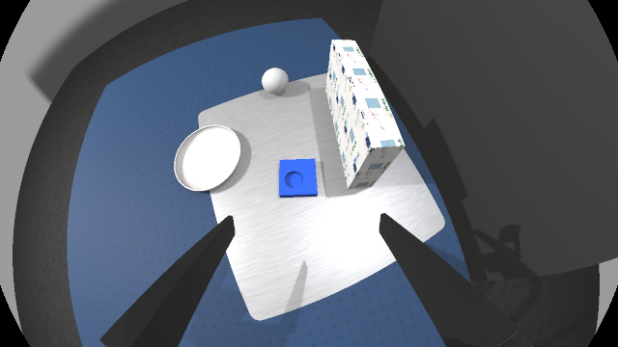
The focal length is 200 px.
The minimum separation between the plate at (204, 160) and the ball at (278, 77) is 11.3 cm.
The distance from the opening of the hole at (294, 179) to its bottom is 0.7 cm.
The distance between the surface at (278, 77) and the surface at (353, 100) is 19.6 cm.
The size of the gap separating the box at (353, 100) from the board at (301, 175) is 4.8 cm.
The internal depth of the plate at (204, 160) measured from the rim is 1.1 cm.
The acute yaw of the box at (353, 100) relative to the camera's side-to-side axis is 83°.
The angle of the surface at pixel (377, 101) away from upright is 90°.
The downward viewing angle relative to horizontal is 65°.
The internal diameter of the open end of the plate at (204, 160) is 13.2 cm.
